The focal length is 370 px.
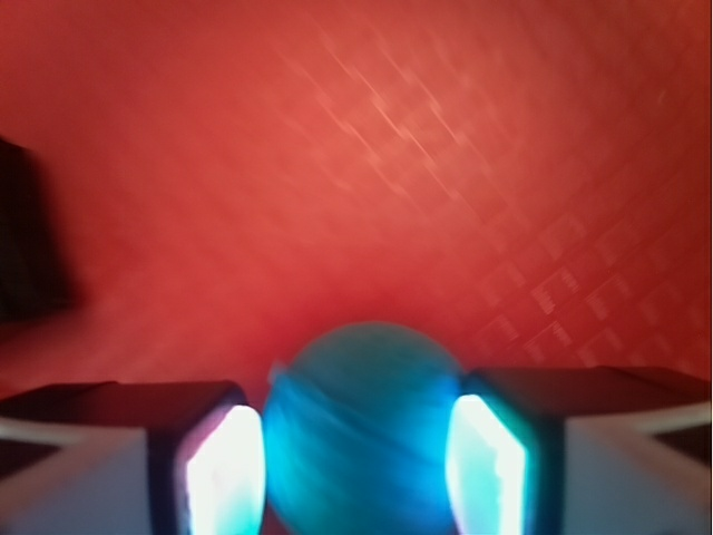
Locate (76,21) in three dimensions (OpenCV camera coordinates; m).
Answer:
(-0.074, -0.071, 0.094)

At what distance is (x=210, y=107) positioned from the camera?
0.305 feet

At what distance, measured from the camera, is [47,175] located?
9.7 centimetres

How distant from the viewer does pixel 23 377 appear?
4.00 inches

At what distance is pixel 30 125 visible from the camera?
0.096 m

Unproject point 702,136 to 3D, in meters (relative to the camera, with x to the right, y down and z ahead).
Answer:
(0.095, -0.036, 0.084)

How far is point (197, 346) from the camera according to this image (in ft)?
0.321

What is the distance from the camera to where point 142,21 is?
92 millimetres

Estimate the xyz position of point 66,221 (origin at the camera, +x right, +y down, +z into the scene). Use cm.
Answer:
(-7.5, -1.4, 9.7)

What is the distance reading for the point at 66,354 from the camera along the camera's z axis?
0.101m

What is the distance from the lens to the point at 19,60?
0.095m

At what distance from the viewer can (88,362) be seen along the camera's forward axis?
101 millimetres
